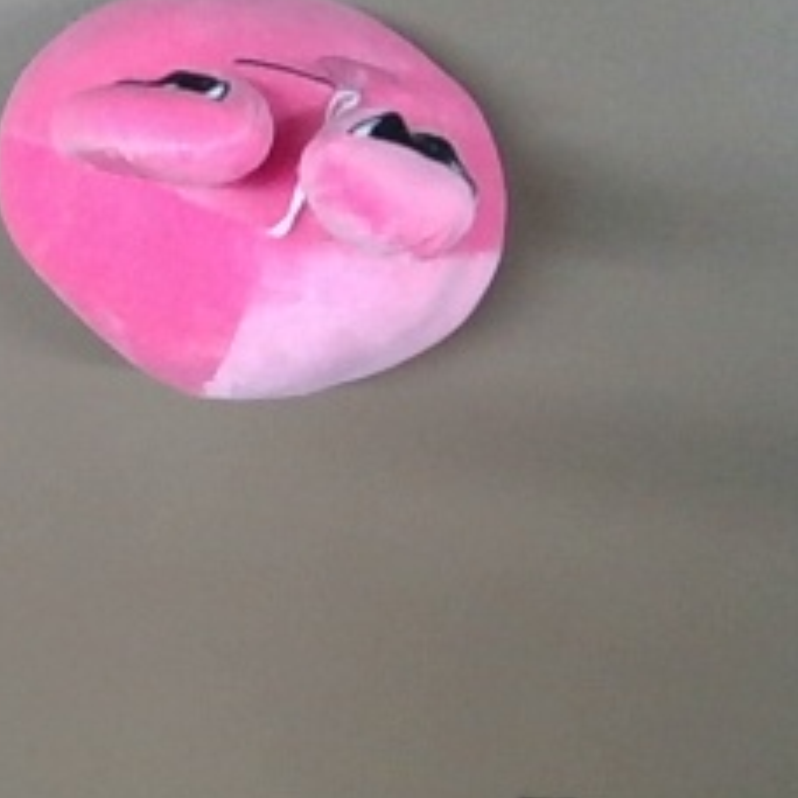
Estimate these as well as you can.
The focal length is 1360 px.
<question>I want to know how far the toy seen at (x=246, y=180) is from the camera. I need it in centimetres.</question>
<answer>That's 40.9 centimetres.</answer>
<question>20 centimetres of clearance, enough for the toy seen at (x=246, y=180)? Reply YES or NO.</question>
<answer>YES</answer>
